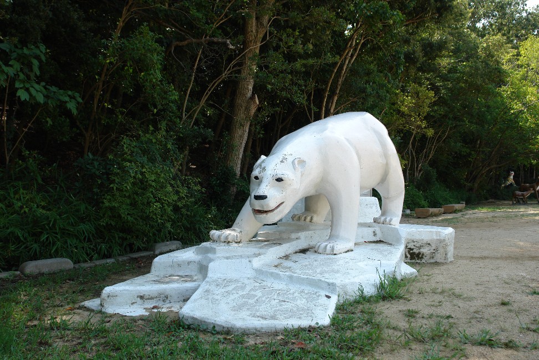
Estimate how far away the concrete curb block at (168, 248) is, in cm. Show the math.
Endpoints: (153, 250), (182, 244)
Real size: about 39.9 cm
Size in the image = sqrt((182 - 153)^2 + (250 - 244)^2) = 30 px
Focal length: about 440 px
Distance from the camera = focal length * real size / size in the image = 440 * 39.9 / 30 = 585.2 cm
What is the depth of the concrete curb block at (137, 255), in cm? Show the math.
Endpoints: (127, 256), (153, 252)
Real size: about 32.8 cm
Size in the image = sqrt((153 - 127)^2 + (256 - 252)^2) = 26 px
Distance from the camera = focal length * real size / size in the image = 440 * 32.8 / 26 = 555.1 cm
